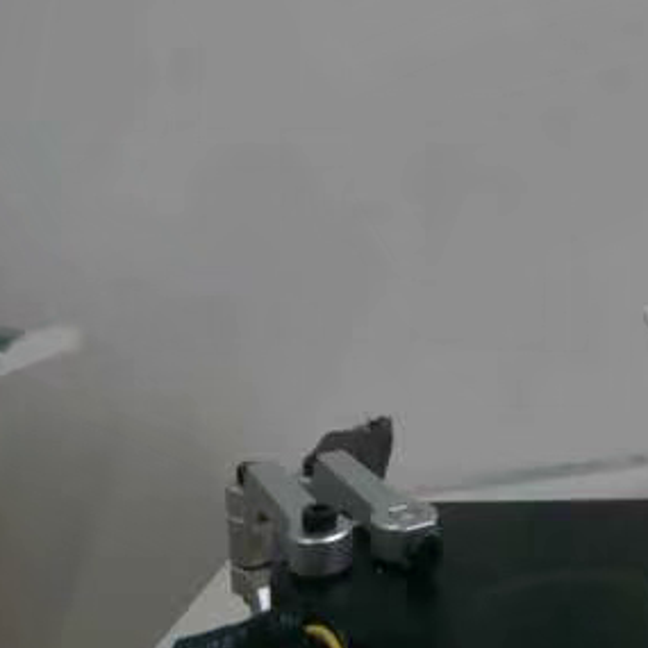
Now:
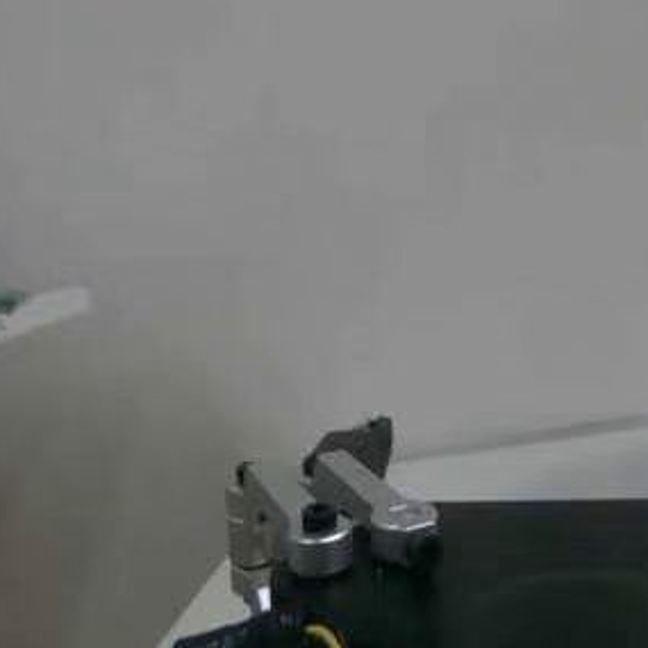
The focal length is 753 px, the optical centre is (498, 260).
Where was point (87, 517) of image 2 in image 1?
[73, 549]
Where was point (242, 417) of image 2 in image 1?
[228, 452]
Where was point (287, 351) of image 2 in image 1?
[273, 387]
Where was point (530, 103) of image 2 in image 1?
[512, 152]
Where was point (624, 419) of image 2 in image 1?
[601, 459]
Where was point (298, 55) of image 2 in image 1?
[291, 103]
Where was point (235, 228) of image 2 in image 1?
[226, 267]
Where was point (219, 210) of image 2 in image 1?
[211, 249]
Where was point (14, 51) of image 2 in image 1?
[19, 94]
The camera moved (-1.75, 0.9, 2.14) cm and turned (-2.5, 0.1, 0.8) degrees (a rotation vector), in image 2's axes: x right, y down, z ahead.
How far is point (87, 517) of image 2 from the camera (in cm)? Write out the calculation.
Match in image 1: (73, 549)
Lens distortion: small
With the camera's turn undone = (73, 549) rotated by (2.5, -0.1, -0.8) degrees = (82, 518)
Disparity in x = 82 - 87 = -5 px, too small to triangulate
Depth by eye ≈ 75.0 cm
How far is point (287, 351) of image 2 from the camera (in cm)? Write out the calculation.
Match in image 1: (273, 387)
Lens distortion: small
With the camera's turn undone = (273, 387) rotated by (2.5, -0.1, -0.8) degrees = (275, 357)
Disparity in x = 275 - 287 = -12 px
Pixels from centre = 275 - 498 = -223 px
Depth = (focal length × move right - pixels from centre × move ahead) / disparity = (753 × (-1.75) - (-223) × 2.14) / (-12) = (-1317.75 - (-477.22)) / (-12) = -840.53 / (-12) = 70.0 cm
